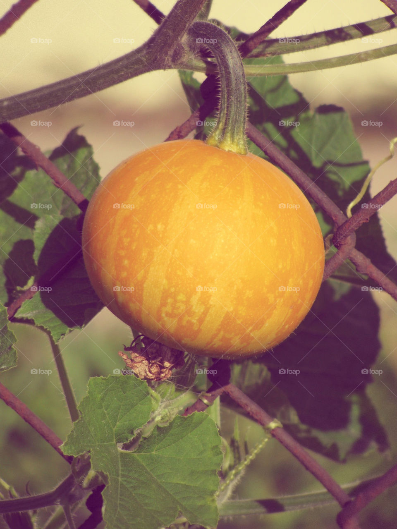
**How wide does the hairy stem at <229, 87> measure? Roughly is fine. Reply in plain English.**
The real-world width of the hairy stem at <229, 87> is close to 1 centimetre.

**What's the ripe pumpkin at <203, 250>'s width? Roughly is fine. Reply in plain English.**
The span of the ripe pumpkin at <203, 250> from edge to edge is 10 centimetres.

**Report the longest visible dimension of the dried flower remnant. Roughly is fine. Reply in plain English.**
Taking its longest dimension, the dried flower remnant measures about 3 centimetres.

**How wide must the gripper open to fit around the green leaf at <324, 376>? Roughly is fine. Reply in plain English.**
To fit around the green leaf at <324, 376>, the fingers should spread 9 centimetres.

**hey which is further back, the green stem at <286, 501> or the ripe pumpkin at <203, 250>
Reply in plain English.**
Of the green stem at <286, 501> and the ripe pumpkin at <203, 250>, the one with the larger depth is the green stem.

